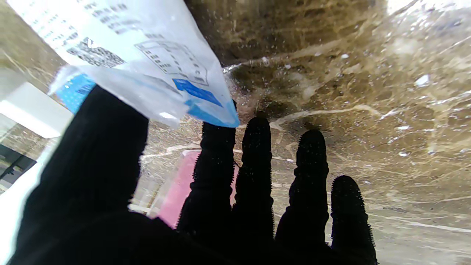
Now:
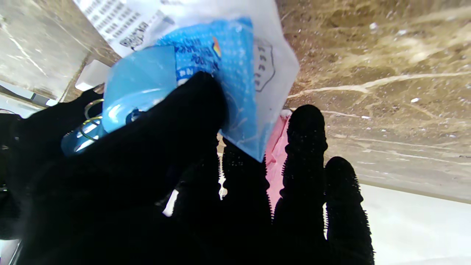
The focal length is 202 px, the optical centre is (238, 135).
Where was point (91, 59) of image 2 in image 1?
[21, 80]
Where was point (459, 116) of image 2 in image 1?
[363, 158]
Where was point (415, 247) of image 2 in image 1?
out of view
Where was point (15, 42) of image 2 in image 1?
out of view
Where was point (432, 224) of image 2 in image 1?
out of view
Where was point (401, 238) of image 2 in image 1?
out of view
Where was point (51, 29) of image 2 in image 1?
out of view
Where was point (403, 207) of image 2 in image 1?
out of view
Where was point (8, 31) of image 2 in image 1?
out of view
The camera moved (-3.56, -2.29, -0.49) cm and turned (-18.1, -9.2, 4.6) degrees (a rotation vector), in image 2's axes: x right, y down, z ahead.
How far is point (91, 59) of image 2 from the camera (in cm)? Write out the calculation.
Match in image 1: (21, 80)
Lens distortion: too large to triangulate
Depth ≈ 21.7 cm
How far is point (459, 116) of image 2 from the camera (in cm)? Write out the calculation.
Match in image 1: (363, 158)
Lens distortion: too large to triangulate
Depth ≈ 13.3 cm
